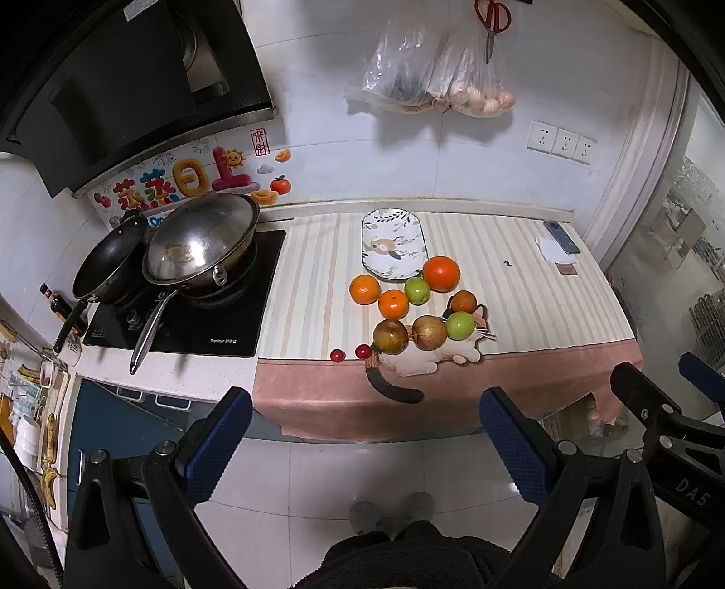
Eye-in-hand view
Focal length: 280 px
Operator: How far is the green apple near x=417, y=290 from where the picture was taken (millimetres)? Leave out the unit.
Robot: 571
Operator: Estimate how far from the lens the striped cloth near x=498, y=290 is. Measure in millimetres. Leave out the unit.
Robot: 616
Operator: please estimate depth for pixel x=390, y=129
Measure in millimetres. Leave out the unit.
Robot: 595
Operator: What depth would a depth sensor at the camera report for pixel x=541, y=194 (millimetres)? Leave out the unit.
Robot: 724
Operator: camera to the oval patterned plate near x=393, y=242 distance pls
Measure in millimetres. Leave out the unit.
Robot: 711
Operator: How far from the camera would you say pixel x=164, y=269 is (millimetres)? Leave out the unit.
Robot: 471
